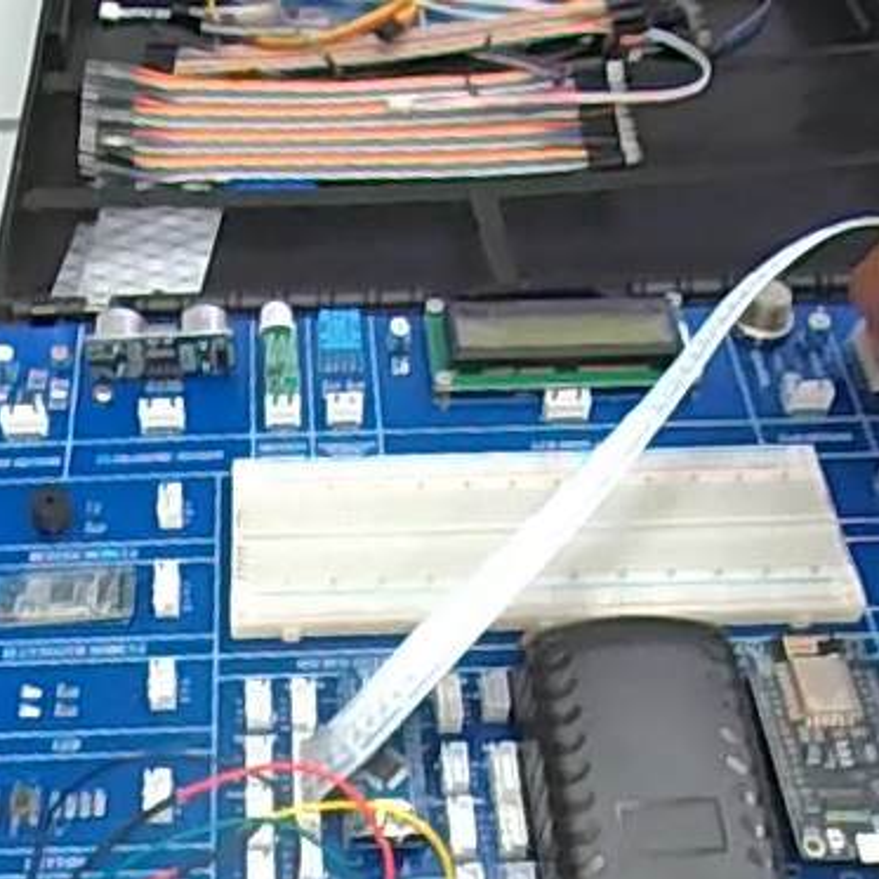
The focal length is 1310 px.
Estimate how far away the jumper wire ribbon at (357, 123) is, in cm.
51.1
